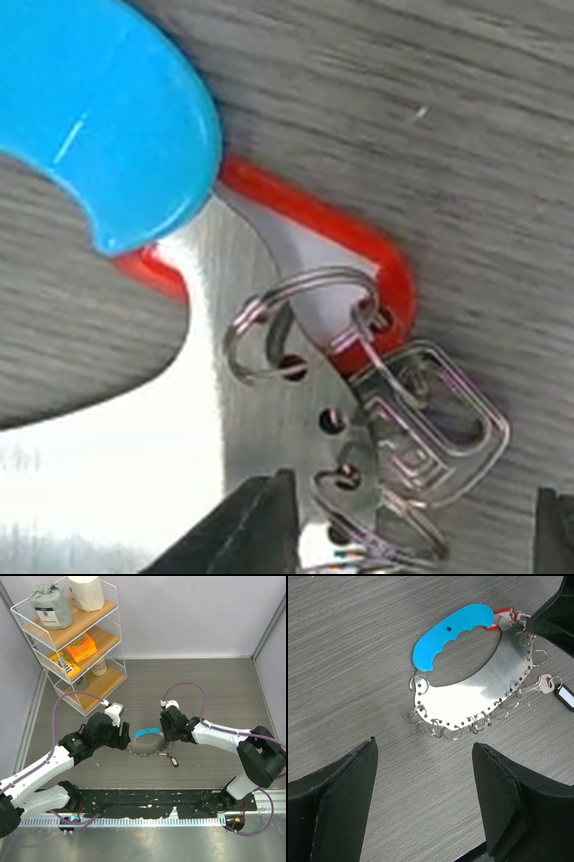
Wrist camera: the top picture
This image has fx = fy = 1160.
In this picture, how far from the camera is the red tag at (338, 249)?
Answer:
About 16.5 cm
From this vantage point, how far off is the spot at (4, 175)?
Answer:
About 17.1 cm
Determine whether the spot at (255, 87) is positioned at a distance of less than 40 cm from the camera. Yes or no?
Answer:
Yes
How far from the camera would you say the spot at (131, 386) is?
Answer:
About 17.5 cm
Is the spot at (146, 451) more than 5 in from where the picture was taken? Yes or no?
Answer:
Yes
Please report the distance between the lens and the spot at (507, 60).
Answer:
About 16.0 cm
